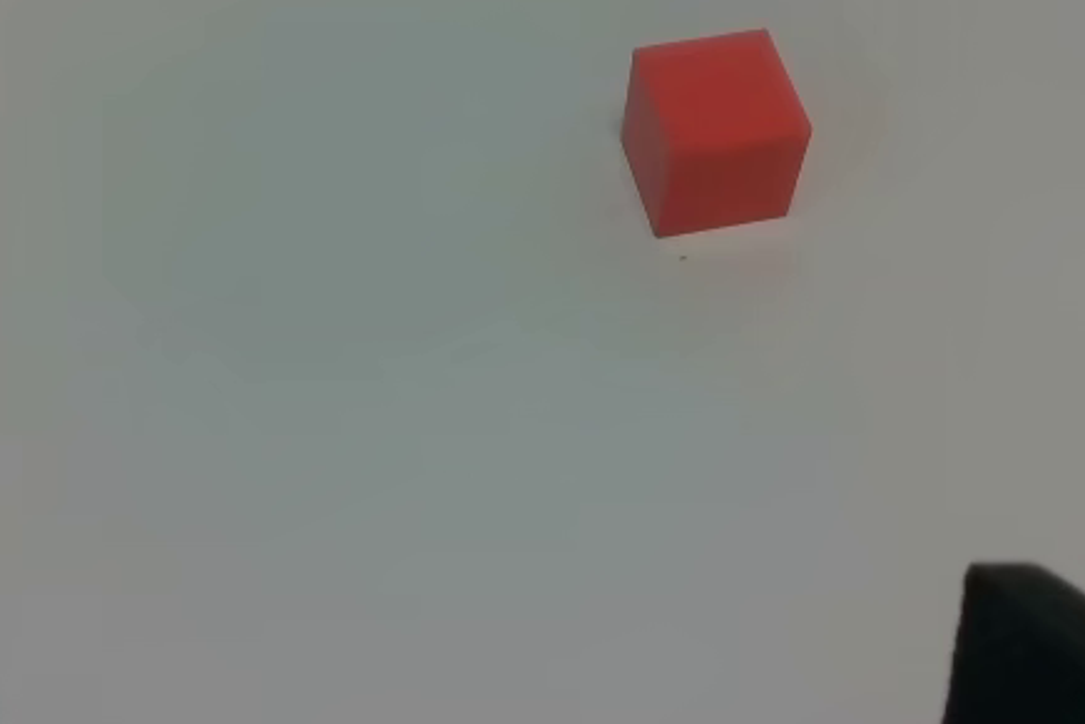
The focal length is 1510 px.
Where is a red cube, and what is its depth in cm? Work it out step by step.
Position in the image: (717, 128)
Edges: (700, 37), (732, 226)
Size in the image = sqrt((732 - 700)^2 + (226 - 37)^2) = 192 px
Real size ≈ 5.6 cm
Depth = focal length * real size / size in the image = 1510 * 5.6 / 192 = 44.0 cm
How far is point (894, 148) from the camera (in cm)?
47.0
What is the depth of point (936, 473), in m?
0.392
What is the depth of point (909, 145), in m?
0.470
